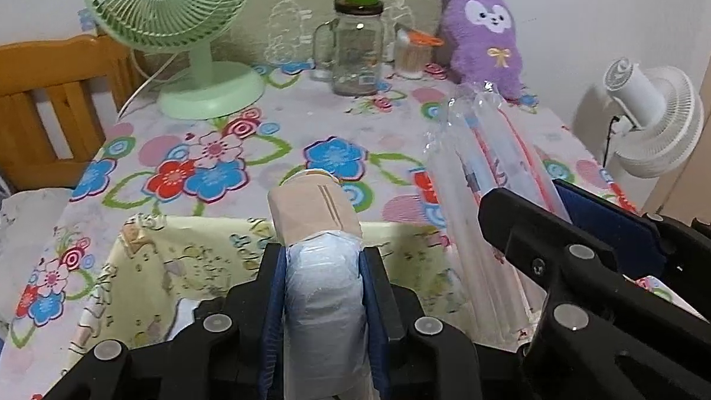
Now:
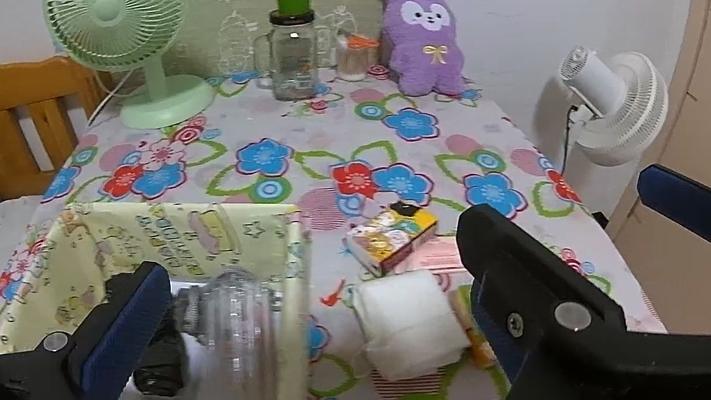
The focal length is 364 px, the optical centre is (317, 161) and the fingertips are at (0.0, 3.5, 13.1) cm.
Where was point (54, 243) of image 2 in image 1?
[116, 269]
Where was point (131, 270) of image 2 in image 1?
[209, 293]
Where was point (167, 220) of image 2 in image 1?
[273, 239]
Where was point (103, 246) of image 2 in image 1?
[172, 266]
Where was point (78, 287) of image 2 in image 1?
[143, 319]
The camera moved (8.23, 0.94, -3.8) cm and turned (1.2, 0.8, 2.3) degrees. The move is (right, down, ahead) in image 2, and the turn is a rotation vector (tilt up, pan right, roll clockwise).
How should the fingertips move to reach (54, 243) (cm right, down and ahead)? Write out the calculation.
In image 1: (116, 269)
Lens distortion: too large to triangulate
Depth by eye ≈ 21.8 cm
Right of the camera ≈ -20.0 cm
Down from the camera ≈ 6.2 cm
Offset = (right, down, depth) − fingertips = (-20.0, 6.2, 21.8) − (0.0, 3.5, 13.1) = (-20.0, 2.7, 8.7) cm
Is that point where the fingertips would close? no
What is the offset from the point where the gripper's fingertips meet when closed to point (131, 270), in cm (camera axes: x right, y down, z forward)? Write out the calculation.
In image 1: (209, 293)
Lens distortion: too large to triangulate
Depth by eye ≈ 28.0 cm
Right of the camera ≈ -16.3 cm
Down from the camera ≈ 9.5 cm
Offset = (right, down, depth) − fingertips = (-16.3, 9.5, 28.0) − (0.0, 3.5, 13.1) = (-16.3, 6.0, 14.9) cm
Is that point where the fingertips would close? no
